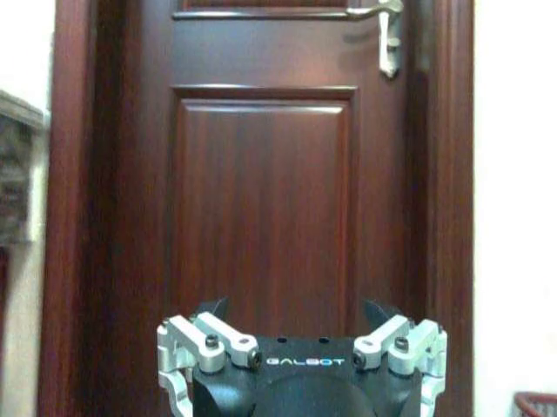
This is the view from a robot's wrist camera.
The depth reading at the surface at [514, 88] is 52.9 centimeters.
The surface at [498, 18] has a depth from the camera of 53.6 centimeters.
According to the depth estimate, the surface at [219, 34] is 66.4 centimeters from the camera.
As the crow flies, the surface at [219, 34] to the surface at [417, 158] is 49.1 centimeters.
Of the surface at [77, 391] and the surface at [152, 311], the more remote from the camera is the surface at [152, 311].
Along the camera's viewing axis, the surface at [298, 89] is 64.9 centimeters out.
